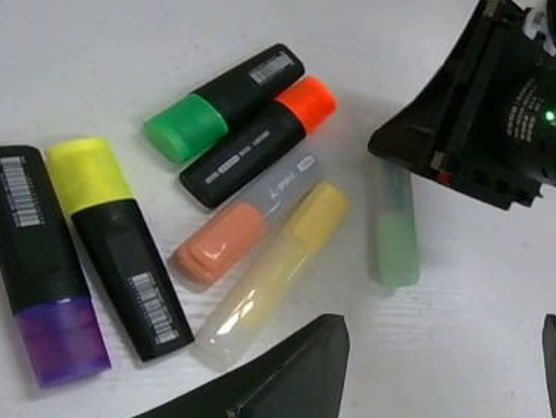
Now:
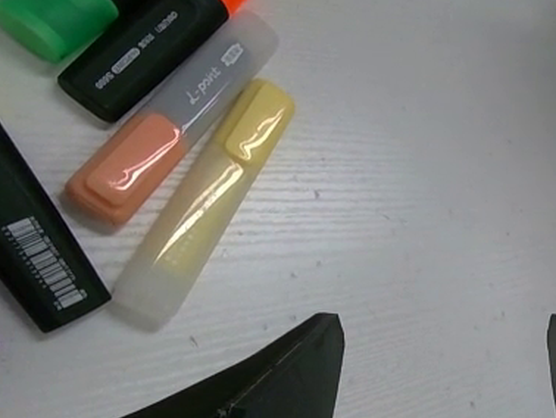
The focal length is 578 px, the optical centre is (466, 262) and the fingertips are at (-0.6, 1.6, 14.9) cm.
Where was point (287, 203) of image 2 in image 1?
[338, 280]
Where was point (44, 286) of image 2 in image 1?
[150, 325]
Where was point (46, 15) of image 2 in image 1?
[179, 130]
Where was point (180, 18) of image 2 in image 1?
[271, 135]
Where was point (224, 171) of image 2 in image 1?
[291, 250]
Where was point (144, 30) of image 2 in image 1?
[244, 143]
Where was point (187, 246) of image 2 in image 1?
[256, 306]
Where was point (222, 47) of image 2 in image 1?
[299, 157]
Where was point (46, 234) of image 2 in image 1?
[157, 286]
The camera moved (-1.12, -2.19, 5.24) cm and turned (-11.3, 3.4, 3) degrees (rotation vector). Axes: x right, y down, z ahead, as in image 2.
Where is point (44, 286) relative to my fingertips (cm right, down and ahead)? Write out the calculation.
Same point in image 1: (150, 325)
Lens distortion: small
With the camera's turn undone = (150, 325) rotated by (11.3, -3.4, -3) degrees = (106, 229)
Parallax in x = 106 − 44 = 62 px
Pixels from centre = 106 − 466 = -360 px
Depth = (focal length × move right − pixels from centre × move ahead) / parallax = (578 × (-1.12) − (-360) × 5.24) / 62 = (-647.36 − (-1886.4)) / 62 = 1239.04 / 62 = 20.0 cm
Right of the camera ≈ -14.8 cm
Down from the camera ≈ 0.8 cm
From the fingertips = (right, down, depth) − fingertips = (-14.8, 0.8, 20.0) − (-0.6, 1.6, 14.9) = (-14.2, -0.8, 5.1) cm
Between the fingers? no
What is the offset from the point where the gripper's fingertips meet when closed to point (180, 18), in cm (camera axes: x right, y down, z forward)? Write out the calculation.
Same point in image 1: (271, 135)
Lens distortion: small, but the parallax is too slight for a reliable depth
Depth ≈ 23.9 cm
Right of the camera ≈ -12.0 cm
Down from the camera ≈ -10.2 cm
From the fingertips = (right, down, depth) − fingertips = (-12.0, -10.2, 23.9) − (-0.6, 1.6, 14.9) = (-11.4, -11.8, 9.0) cm
Between the fingers? no
